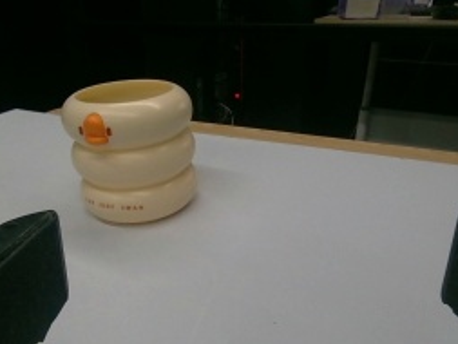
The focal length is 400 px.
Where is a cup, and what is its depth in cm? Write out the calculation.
Pixel: (131, 151)
Edges: (70, 157), (195, 146)
Apparent size = sqrt((195 - 70)**2 + (157 - 146)**2) = 125 px
True size ~ 9.8 cm
Depth = focal length * true size / apparent size = 400 * 9.8 / 125 = 31.4 cm
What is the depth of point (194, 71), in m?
1.709
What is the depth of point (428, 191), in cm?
35.5
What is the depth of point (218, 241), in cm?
29.9
